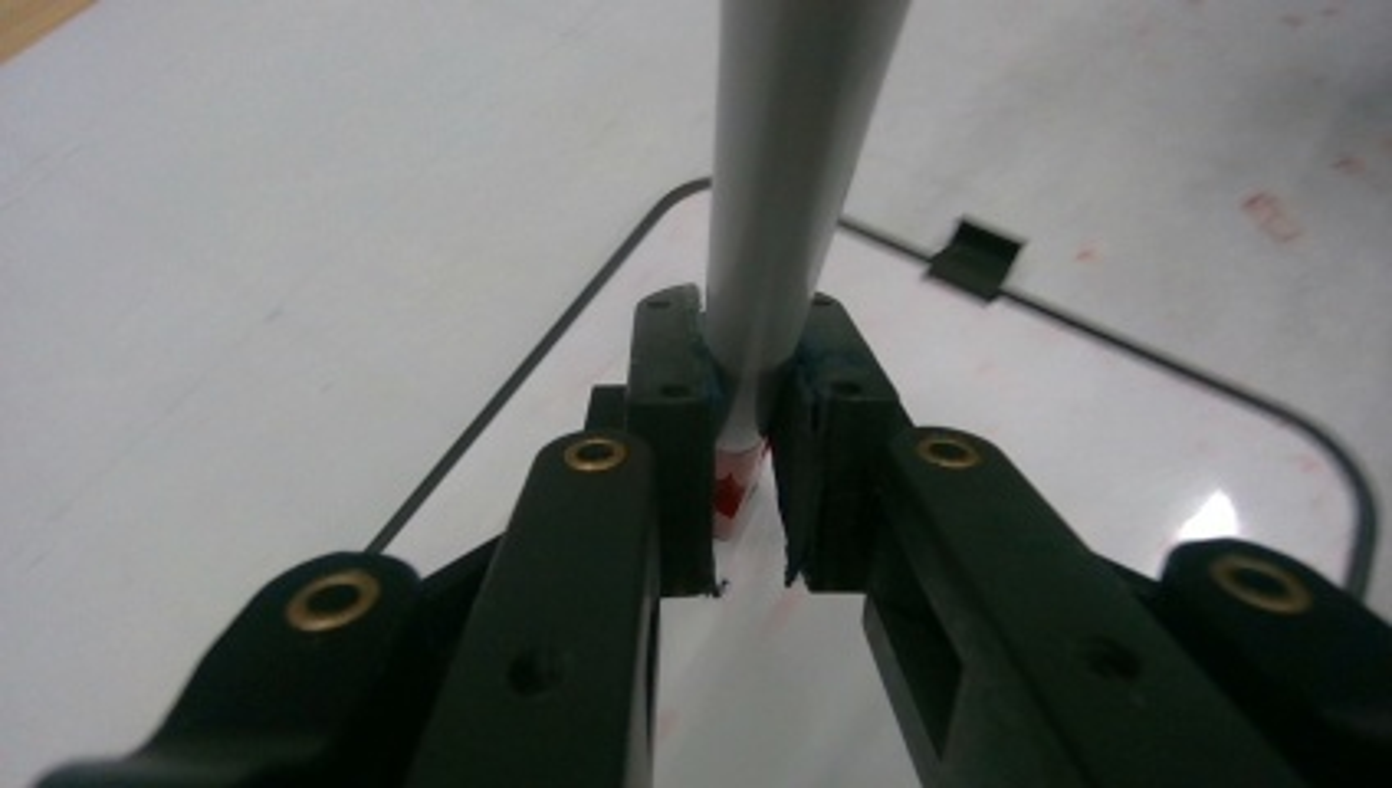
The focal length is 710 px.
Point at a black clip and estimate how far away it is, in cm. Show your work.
Location: (976, 257)
Opposite edges: (947, 247), (1010, 274)
Apparent size = √((1010 − 947)² + (274 − 247)²) = 69 px
True size ≈ 1.5 cm
Depth = focal length × true size / apparent size = 710 × 1.5 / 69 = 15.4 cm
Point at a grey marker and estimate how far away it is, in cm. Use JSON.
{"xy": [796, 182], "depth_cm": 6.5}
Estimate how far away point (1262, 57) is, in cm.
19.3
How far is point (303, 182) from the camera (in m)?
0.195
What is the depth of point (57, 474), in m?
0.158
